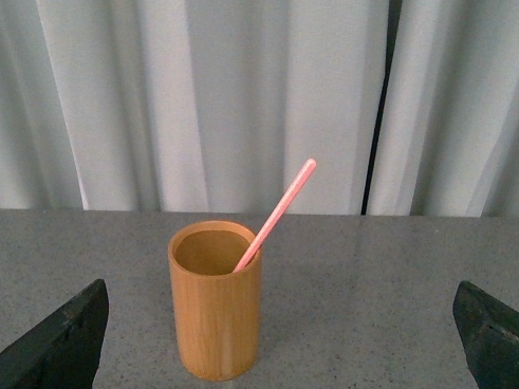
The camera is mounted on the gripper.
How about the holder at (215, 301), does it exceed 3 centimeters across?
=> yes
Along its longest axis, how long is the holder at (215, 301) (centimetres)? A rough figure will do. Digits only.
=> 15
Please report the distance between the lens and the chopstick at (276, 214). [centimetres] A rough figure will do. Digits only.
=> 33
